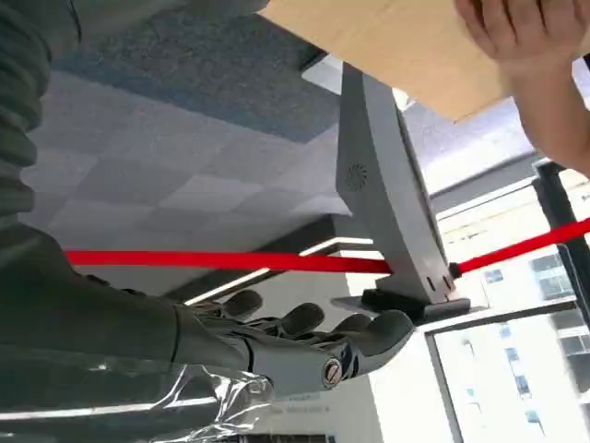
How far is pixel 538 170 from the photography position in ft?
10.302

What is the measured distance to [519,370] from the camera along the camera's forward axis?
3342mm

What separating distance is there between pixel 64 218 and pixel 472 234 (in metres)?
3.456

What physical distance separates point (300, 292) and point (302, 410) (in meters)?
1.006

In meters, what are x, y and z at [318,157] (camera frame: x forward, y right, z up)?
(2.393, 0.142, 0.383)

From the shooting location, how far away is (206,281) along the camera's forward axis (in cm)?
465.7

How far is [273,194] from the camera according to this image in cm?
279.7

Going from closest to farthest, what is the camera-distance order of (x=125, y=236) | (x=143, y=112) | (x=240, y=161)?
(x=143, y=112) < (x=240, y=161) < (x=125, y=236)

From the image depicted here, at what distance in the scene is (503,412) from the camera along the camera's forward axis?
11.120 ft

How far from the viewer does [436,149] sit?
8.823ft

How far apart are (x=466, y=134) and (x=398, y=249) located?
1.637m

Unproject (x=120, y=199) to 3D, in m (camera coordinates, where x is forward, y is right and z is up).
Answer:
(2.397, -1.040, 0.129)

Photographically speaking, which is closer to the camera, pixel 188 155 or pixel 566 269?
pixel 188 155

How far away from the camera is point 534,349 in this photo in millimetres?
3283

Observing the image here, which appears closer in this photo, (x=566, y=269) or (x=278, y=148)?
(x=278, y=148)

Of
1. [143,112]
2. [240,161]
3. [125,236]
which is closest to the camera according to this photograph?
[143,112]

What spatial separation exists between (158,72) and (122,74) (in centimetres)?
12.5

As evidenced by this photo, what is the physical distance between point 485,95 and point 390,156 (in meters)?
0.868

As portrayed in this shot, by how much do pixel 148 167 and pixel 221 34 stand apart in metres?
0.969

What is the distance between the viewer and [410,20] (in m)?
0.393

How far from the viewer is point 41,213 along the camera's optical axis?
2360 millimetres

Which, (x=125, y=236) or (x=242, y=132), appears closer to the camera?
(x=242, y=132)

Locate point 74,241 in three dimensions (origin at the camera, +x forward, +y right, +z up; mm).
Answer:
(2889, -1587, -143)
